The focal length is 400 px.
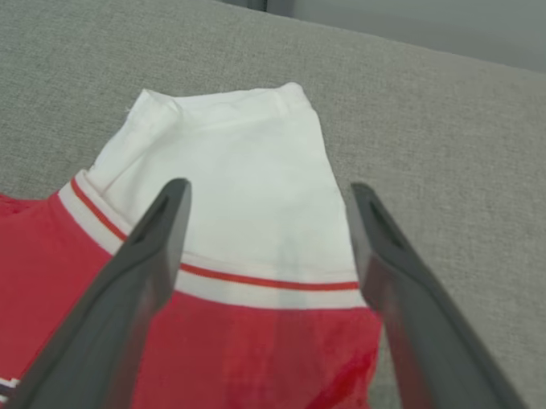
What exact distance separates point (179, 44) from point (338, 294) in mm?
177

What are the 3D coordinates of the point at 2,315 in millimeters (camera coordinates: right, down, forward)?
(-120, 49, 175)

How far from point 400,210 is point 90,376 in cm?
17.5

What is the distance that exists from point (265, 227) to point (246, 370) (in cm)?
6.4

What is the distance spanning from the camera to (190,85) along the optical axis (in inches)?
8.92

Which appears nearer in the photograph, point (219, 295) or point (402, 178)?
point (219, 295)

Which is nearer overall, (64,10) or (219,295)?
(219,295)

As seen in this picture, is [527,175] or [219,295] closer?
[219,295]

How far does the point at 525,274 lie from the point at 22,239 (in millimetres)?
249

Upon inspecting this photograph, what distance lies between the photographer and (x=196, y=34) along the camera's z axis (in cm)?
24.7

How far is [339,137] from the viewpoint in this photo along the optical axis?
22.2 centimetres

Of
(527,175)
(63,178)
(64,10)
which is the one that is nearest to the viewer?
(63,178)

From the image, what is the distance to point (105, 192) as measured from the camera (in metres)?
0.187

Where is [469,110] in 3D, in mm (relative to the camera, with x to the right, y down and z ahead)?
(122, -59, 240)

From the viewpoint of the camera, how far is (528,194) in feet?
0.720

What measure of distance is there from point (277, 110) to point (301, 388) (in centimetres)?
13.9

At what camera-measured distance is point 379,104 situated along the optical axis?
23.4cm

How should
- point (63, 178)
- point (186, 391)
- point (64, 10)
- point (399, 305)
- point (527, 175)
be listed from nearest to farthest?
point (399, 305) < point (186, 391) < point (63, 178) < point (527, 175) < point (64, 10)

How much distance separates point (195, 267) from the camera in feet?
0.615

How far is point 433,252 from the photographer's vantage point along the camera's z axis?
7.95 inches

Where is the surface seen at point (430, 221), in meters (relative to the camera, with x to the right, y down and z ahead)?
(0.083, 0.009, 0.208)

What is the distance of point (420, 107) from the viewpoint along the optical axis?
23.6cm
